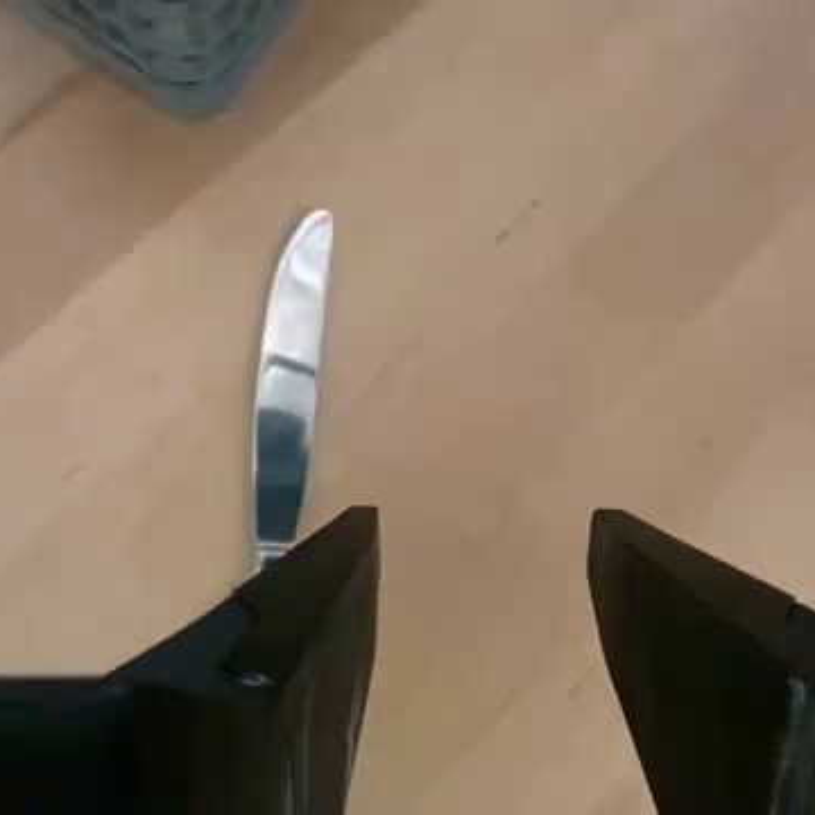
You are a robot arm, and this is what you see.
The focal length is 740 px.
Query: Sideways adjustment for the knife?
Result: 4.5 centimeters to the left or so.
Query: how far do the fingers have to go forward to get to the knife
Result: Roughly 11.8 centimeters ahead of the tips.
